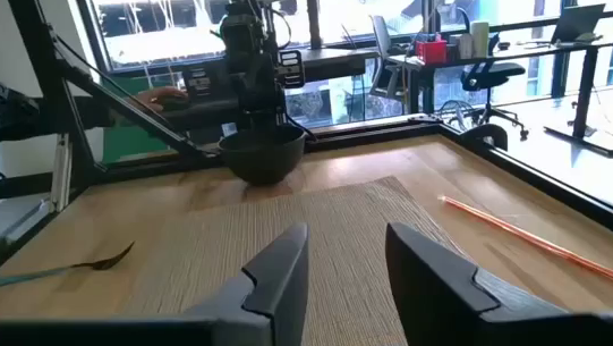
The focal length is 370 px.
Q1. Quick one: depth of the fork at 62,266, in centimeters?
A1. approximately 46.9 centimetres

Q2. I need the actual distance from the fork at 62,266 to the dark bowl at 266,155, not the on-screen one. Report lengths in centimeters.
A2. approximately 30.8 centimetres

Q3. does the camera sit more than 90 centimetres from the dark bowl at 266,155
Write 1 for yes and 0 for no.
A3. 0

